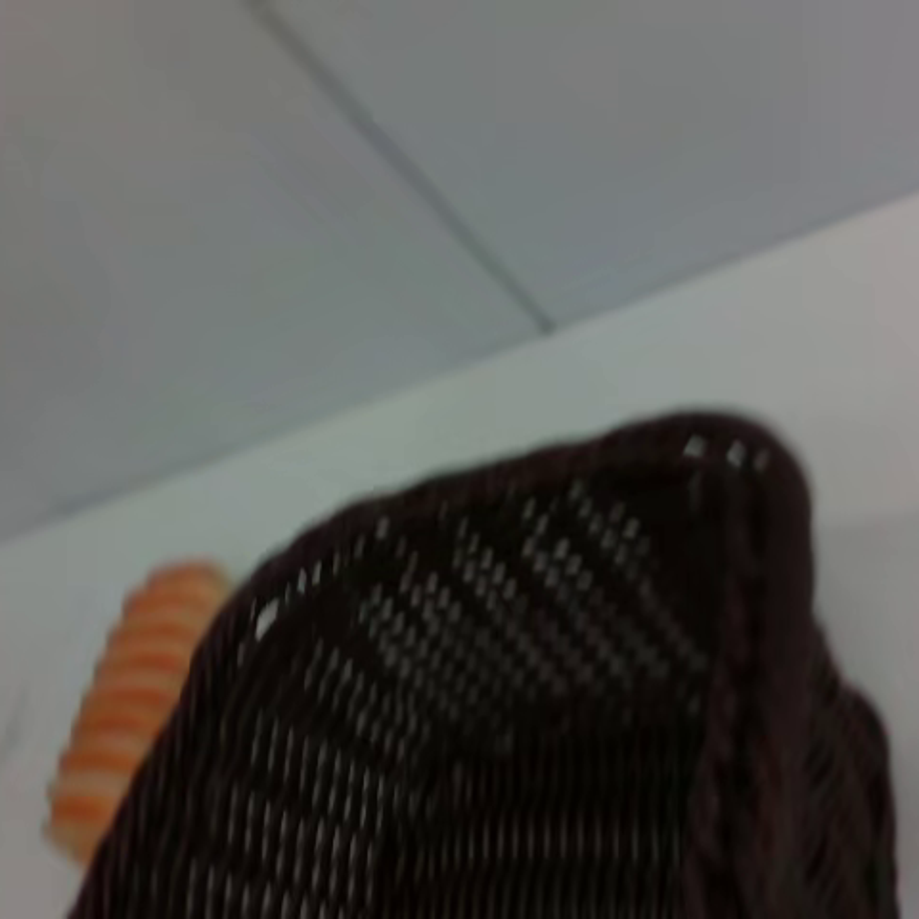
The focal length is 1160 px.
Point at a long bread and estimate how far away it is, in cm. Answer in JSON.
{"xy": [134, 692], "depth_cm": 49.0}
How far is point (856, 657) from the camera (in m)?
0.33
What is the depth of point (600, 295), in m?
0.49
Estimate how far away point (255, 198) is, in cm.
48.1
